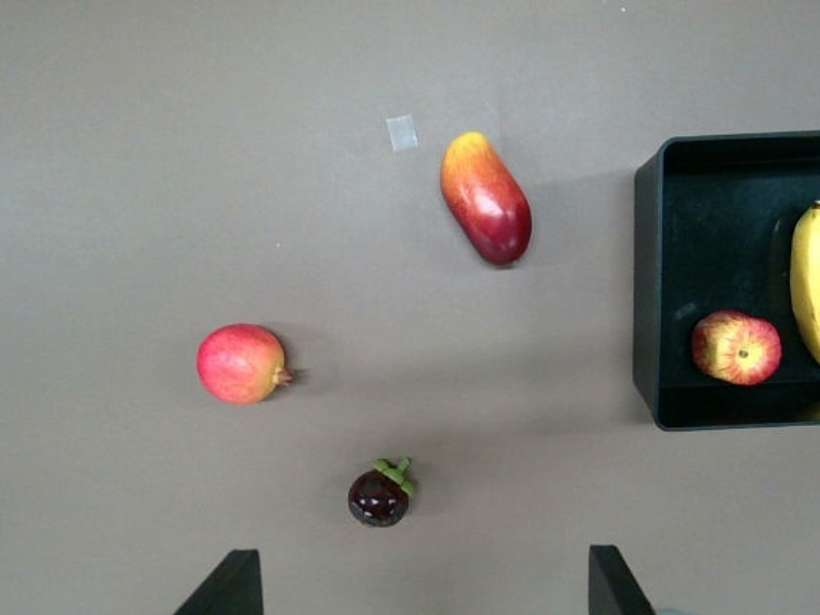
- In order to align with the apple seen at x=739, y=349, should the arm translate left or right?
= right
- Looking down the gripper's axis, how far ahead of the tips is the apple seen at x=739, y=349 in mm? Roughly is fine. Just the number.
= 336
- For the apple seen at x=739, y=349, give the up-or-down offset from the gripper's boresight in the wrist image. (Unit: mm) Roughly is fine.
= up by 34
